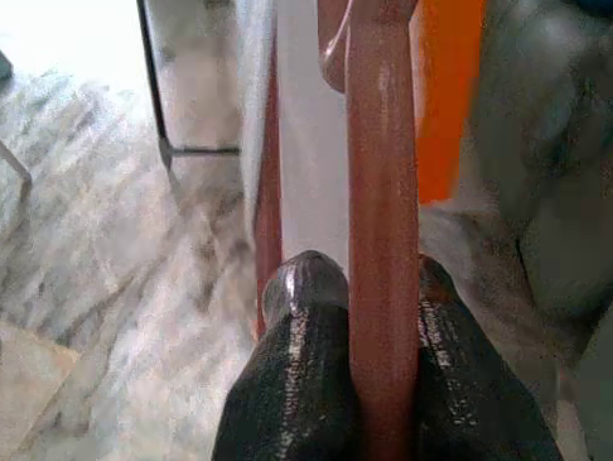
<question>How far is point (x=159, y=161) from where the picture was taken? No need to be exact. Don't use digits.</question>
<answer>one hundred twelve centimetres</answer>
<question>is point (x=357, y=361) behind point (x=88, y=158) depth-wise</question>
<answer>no</answer>
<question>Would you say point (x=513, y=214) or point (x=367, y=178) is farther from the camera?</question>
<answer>point (x=513, y=214)</answer>
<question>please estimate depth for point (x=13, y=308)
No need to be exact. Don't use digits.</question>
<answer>ninety centimetres</answer>
